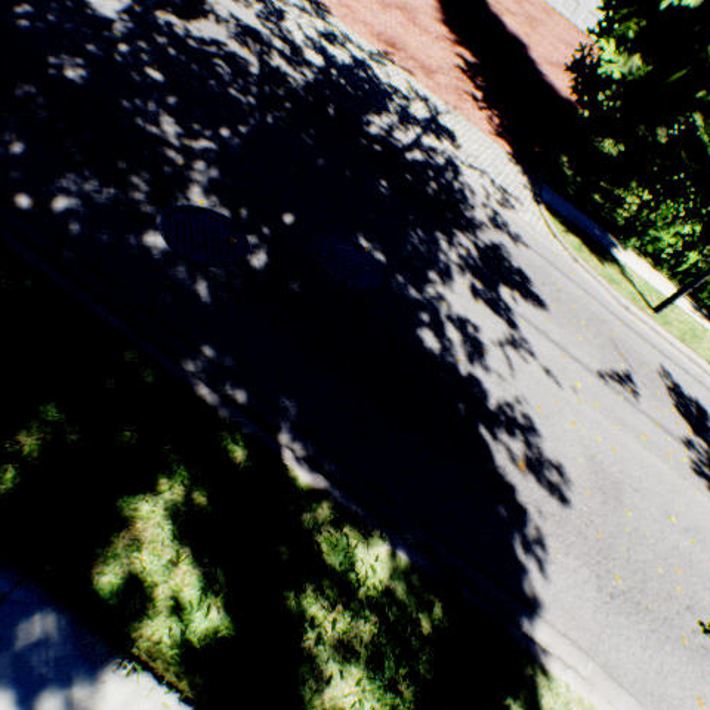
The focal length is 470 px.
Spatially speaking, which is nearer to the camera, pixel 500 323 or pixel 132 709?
pixel 132 709

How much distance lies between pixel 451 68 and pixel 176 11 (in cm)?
911

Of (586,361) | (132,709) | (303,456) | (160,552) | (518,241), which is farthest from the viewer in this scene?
(518,241)

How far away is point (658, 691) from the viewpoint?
5.14m

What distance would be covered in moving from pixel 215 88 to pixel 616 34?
9809 millimetres

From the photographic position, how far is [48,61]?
6850 millimetres

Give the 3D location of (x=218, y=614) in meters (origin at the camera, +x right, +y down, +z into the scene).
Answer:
(-1.07, 2.03, 3.59)

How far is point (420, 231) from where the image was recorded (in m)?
8.84

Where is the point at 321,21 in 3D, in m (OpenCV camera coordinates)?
(-0.90, -8.89, 13.08)

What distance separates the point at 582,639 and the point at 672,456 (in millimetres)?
4541

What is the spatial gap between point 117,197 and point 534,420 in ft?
21.1

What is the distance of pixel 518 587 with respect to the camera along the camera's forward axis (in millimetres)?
5155

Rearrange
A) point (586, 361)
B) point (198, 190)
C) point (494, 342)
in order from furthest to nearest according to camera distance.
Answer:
1. point (586, 361)
2. point (494, 342)
3. point (198, 190)

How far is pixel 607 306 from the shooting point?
35.2 feet

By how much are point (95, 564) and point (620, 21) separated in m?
16.1

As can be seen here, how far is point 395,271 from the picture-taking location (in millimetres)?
7704

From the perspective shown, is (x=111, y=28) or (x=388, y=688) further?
(x=111, y=28)

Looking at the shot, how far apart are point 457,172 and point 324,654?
10388 millimetres

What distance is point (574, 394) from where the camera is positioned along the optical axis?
7974 mm

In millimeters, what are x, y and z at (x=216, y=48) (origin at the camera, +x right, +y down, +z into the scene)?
(-2684, -5923, 9427)

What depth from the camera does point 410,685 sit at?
390cm

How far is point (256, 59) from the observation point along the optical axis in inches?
391

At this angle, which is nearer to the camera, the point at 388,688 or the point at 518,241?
the point at 388,688
